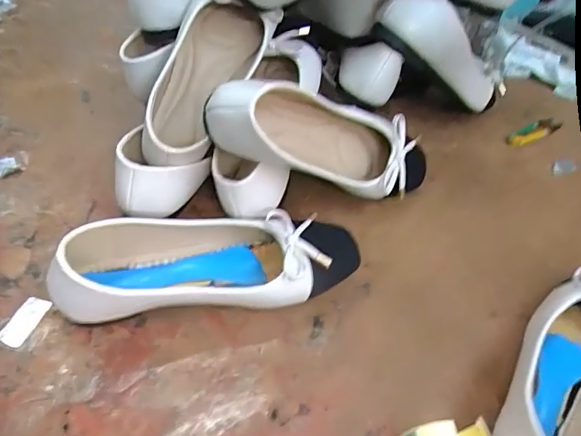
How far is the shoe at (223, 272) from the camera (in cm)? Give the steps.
Edges: (46, 276), (359, 249)
Physical size parallel to the image plane ≈ 26.5 cm
Size in the image = √((359 − 46)² + (276 − 249)²) = 314 px
Focal length ≈ 470 px
Depth = focal length × physical size / size in the image = 470 × 26.5 / 314 = 39.7 cm
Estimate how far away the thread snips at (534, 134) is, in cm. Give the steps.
Edges: (508, 145), (559, 122)
Physical size parallel to the image plane ≈ 7.4 cm
Size in the image = √((559 − 508)² + (145 − 122)²) = 56 px
Depth = focal length × physical size / size in the image = 470 × 7.4 / 56 = 62.1 cm
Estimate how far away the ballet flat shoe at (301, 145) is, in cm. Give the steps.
Edges: (205, 106), (426, 169)
Physical size parallel to the image plane ≈ 21.8 cm
Size in the image = √((426 − 205)² + (169 − 106)²) = 230 px
Depth = focal length × physical size / size in the image = 470 × 21.8 / 230 = 44.5 cm
